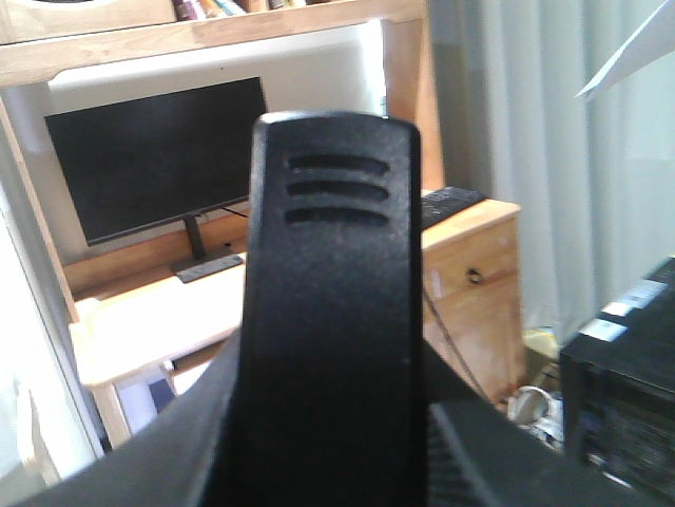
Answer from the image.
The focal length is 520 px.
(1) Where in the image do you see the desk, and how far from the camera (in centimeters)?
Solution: <149, 318>, 105.8 centimetres
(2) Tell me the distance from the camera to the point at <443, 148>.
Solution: 199.9 centimetres
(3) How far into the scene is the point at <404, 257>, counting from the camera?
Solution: 9.3 centimetres
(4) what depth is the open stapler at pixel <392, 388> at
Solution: no open stapler visible
